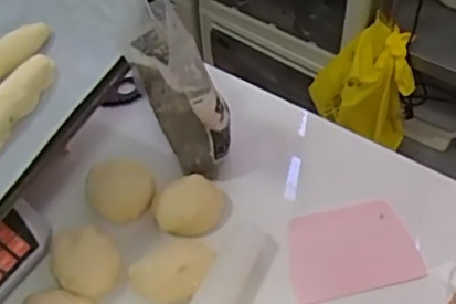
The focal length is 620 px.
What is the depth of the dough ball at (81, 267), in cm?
57.4
